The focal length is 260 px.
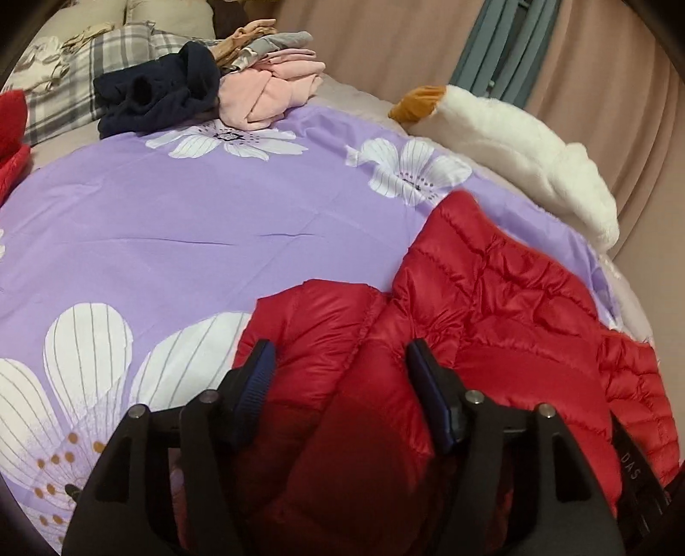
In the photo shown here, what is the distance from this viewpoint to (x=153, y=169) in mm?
206

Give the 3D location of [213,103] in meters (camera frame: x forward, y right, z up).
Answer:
(0.304, -0.202, 0.277)

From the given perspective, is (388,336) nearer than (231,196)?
Yes

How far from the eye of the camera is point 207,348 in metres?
0.109

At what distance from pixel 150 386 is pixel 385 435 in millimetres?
100

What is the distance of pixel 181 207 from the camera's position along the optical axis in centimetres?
17.7

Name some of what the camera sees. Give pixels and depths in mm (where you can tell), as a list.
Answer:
- purple flowered bedspread (193, 223): 168 mm
- white plush goose (514, 141): 366 mm
- plaid pillow (64, 86)

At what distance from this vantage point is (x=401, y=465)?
6.8 centimetres

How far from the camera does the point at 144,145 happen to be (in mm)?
240

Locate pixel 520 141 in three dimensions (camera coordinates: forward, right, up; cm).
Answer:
(36.0, 33.5, 26.3)

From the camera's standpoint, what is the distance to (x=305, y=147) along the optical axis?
361 mm

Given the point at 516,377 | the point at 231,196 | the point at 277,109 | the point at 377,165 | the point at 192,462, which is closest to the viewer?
the point at 192,462

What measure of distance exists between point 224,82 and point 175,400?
0.477m

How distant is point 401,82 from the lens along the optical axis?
34.98 inches

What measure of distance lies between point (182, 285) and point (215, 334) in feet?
0.128

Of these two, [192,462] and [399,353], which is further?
[399,353]

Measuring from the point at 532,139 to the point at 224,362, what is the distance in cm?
57.5

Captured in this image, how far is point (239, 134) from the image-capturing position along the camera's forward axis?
0.340m
